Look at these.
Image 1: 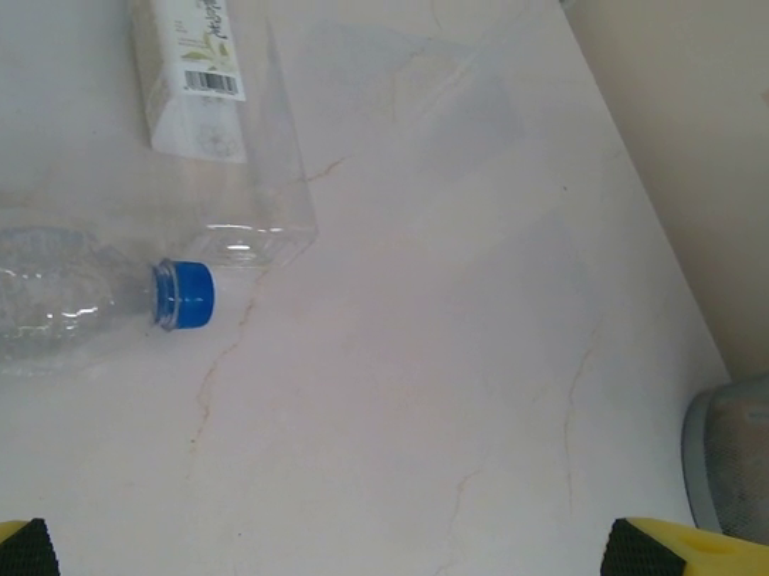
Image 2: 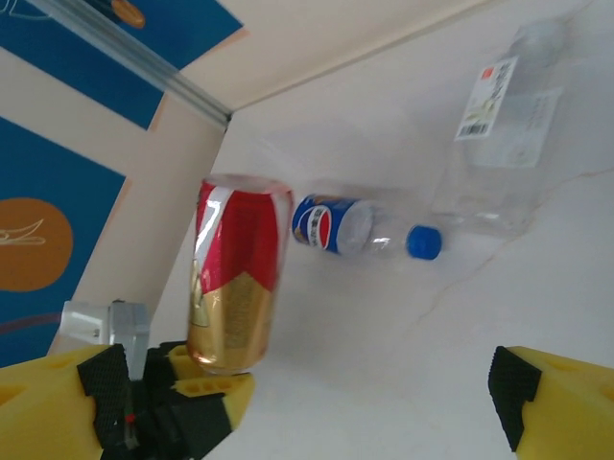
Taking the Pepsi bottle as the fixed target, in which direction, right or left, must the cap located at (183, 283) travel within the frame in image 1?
left
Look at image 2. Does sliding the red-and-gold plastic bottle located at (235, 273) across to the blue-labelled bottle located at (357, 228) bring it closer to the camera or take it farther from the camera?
farther
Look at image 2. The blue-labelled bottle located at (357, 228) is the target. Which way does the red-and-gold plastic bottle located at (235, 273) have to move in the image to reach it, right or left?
right
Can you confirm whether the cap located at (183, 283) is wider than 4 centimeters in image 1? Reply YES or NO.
NO
